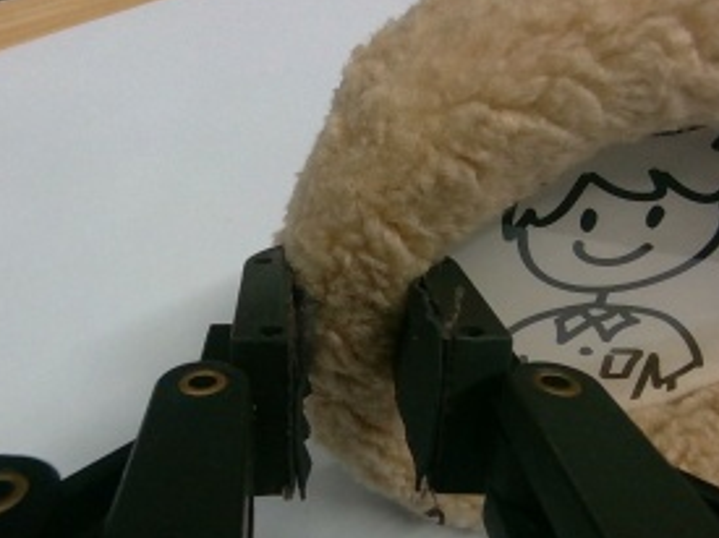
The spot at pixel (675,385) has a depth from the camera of 15.9 centimetres.
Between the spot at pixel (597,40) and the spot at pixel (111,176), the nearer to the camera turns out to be the spot at pixel (597,40).
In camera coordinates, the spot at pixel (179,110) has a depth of 23.8 centimetres.
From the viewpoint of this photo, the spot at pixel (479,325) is 8.3 centimetres away.
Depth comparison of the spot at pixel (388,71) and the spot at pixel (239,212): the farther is the spot at pixel (239,212).
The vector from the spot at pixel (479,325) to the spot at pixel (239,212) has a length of 13.9 centimetres.
